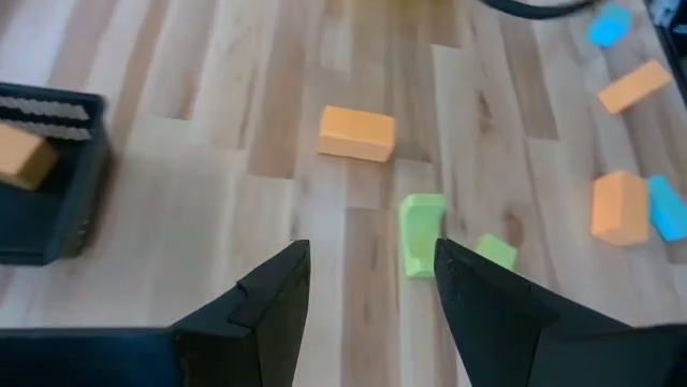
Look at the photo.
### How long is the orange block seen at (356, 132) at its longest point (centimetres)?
It's 6.1 cm long.

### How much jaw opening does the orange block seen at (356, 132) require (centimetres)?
Just about 3.8 cm.

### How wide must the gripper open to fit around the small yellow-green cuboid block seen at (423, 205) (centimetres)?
Probably around 3.1 cm.

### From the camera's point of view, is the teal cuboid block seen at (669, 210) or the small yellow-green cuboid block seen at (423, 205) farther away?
The teal cuboid block.

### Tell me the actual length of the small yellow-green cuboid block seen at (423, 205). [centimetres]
Roughly 6.2 cm.

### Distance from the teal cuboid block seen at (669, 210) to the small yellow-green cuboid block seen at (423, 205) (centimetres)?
My estimate is 25.7 cm.

